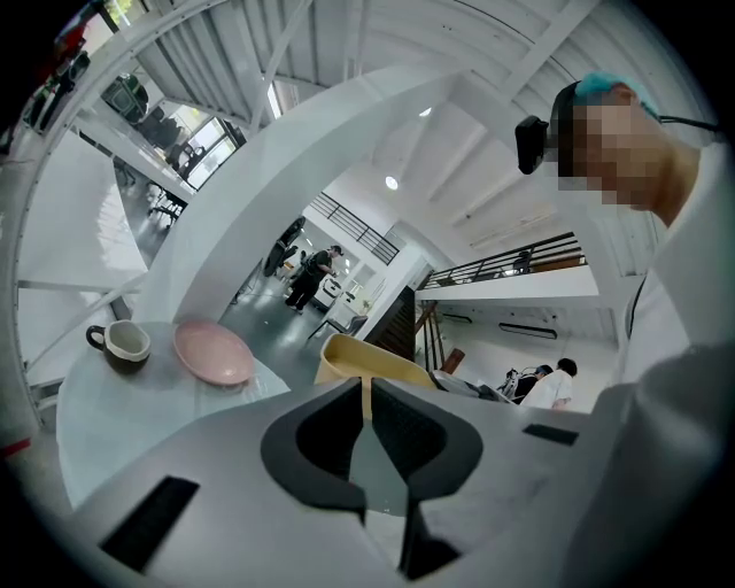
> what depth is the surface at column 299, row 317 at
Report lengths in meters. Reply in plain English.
3.07 metres.
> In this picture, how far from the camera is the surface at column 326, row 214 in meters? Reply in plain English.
Approximately 5.71 metres.
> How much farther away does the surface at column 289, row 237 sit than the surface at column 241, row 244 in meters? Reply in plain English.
I'd say 1.58 metres.
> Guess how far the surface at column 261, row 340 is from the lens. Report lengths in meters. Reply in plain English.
Roughly 1.58 metres from the viewpoint.
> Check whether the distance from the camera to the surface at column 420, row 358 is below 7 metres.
yes
